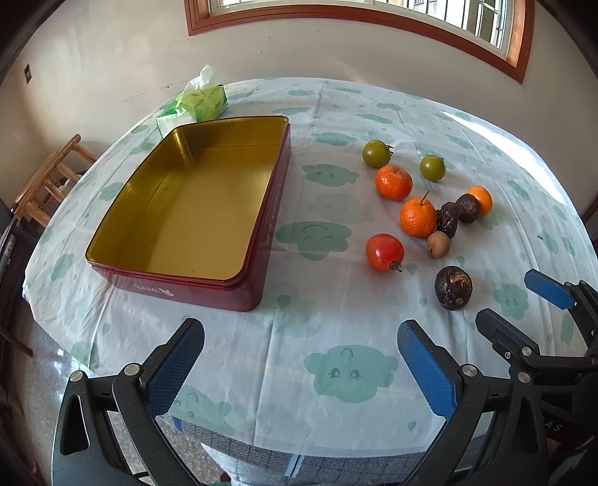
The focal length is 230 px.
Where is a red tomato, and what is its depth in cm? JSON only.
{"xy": [385, 252], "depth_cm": 17.5}
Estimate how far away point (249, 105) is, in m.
0.402
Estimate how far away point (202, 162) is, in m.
0.287
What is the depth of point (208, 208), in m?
0.237
